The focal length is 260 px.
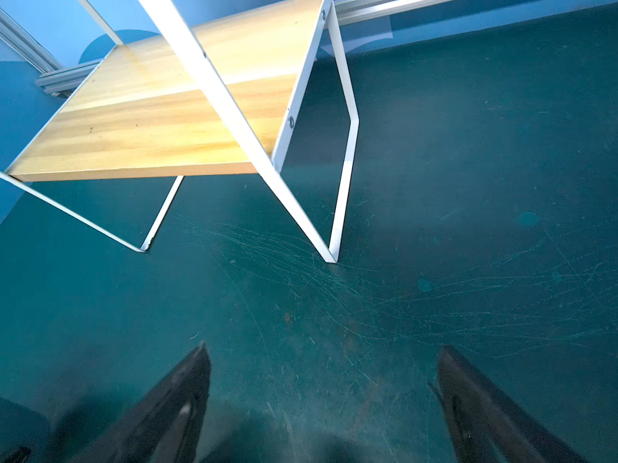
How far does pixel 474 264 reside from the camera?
0.250 meters

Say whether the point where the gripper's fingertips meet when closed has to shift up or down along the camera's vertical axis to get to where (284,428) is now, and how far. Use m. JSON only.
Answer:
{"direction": "down", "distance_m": 0.115}

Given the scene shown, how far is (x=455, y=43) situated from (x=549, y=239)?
0.333m

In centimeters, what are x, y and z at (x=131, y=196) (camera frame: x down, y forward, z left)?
(-5.8, 46.9, 31.3)

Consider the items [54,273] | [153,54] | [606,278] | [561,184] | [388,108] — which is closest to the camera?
[606,278]

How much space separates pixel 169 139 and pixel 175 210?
0.759 feet

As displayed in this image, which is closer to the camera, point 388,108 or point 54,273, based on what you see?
point 388,108

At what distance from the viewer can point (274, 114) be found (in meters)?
0.185

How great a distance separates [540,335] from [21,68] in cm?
102.6

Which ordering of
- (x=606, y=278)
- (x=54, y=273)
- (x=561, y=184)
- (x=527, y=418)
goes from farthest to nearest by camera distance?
1. (x=54, y=273)
2. (x=561, y=184)
3. (x=606, y=278)
4. (x=527, y=418)

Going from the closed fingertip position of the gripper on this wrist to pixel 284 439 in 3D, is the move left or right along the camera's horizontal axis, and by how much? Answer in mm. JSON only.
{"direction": "left", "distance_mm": 24}

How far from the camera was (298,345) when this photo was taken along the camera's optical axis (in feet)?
0.874

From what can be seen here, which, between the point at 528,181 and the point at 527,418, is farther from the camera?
the point at 528,181

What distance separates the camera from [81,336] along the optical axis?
354 mm

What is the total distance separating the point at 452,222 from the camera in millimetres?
274

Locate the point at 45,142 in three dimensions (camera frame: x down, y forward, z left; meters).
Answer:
(-0.087, 0.278, 0.275)

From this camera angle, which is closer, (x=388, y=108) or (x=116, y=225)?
(x=388, y=108)

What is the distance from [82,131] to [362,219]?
30.6 centimetres

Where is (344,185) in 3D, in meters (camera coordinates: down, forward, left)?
(-0.057, 0.336, -0.047)

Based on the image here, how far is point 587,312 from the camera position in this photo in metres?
0.207

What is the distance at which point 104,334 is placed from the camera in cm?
34.5

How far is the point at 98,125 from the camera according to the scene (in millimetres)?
261

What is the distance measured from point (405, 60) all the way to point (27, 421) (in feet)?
2.072

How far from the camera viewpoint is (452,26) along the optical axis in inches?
15.86

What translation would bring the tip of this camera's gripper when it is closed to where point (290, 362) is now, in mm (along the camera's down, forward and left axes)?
(73, 164, 22)

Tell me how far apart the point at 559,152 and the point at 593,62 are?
0.496 feet

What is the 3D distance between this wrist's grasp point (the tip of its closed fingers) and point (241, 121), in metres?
0.111
